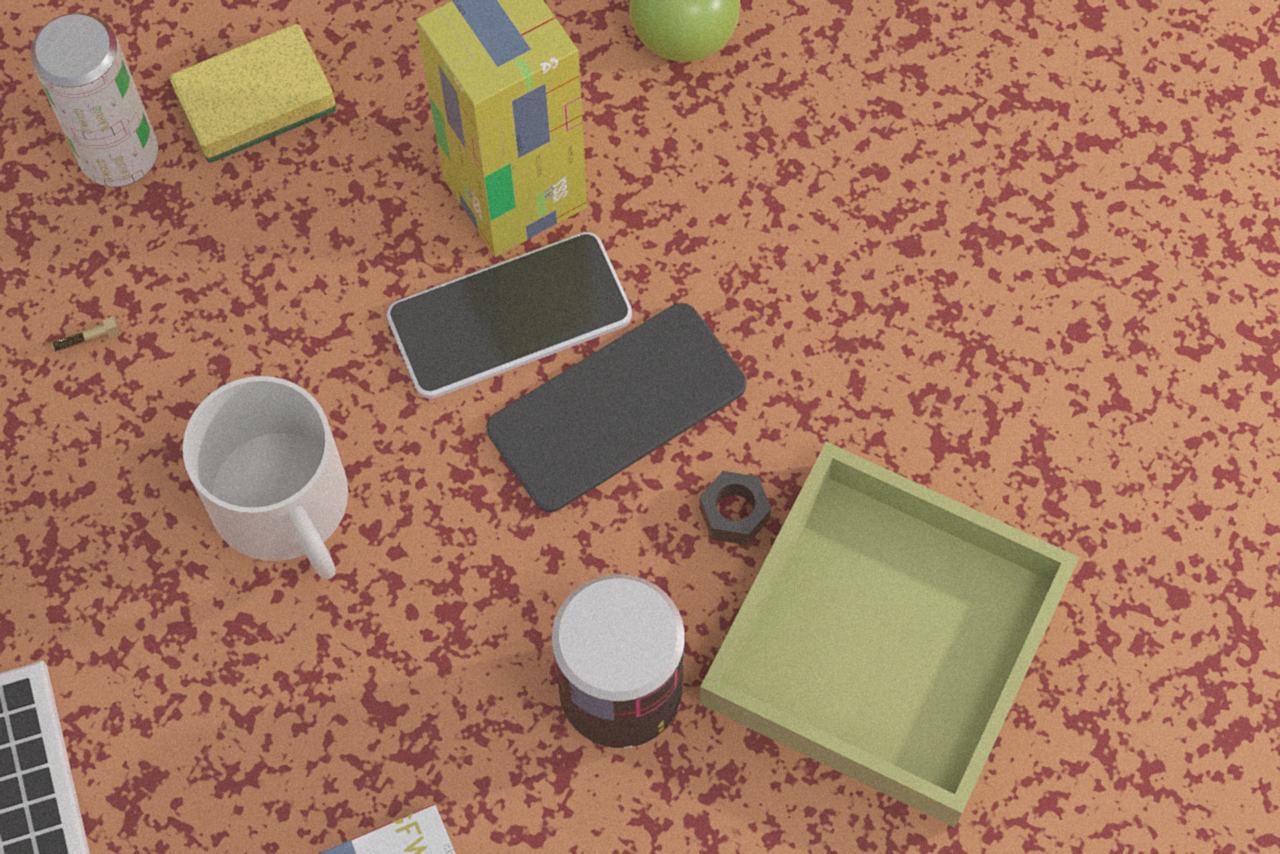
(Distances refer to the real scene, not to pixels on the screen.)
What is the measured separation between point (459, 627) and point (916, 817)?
297 millimetres

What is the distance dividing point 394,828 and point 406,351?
0.31m

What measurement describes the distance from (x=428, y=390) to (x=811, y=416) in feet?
0.80

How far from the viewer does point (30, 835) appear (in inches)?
52.92

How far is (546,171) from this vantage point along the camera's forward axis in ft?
4.74

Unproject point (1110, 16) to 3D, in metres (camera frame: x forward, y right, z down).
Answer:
(1.572, 0.320, -0.279)

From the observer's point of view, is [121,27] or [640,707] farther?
[121,27]

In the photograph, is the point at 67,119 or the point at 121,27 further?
the point at 121,27

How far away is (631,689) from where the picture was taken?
4.188ft

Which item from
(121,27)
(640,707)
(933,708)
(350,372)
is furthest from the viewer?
(121,27)

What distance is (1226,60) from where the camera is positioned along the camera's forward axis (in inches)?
61.34

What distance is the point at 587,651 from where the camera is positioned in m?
1.28

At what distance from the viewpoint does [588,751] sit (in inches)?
54.17

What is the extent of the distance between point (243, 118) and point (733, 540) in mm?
429

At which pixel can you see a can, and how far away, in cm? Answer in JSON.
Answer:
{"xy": [619, 660], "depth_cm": 128.3}

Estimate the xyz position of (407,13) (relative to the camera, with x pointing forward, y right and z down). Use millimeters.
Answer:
(1577, -159, -282)

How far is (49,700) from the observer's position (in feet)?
4.52

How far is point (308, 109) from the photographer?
1529 mm
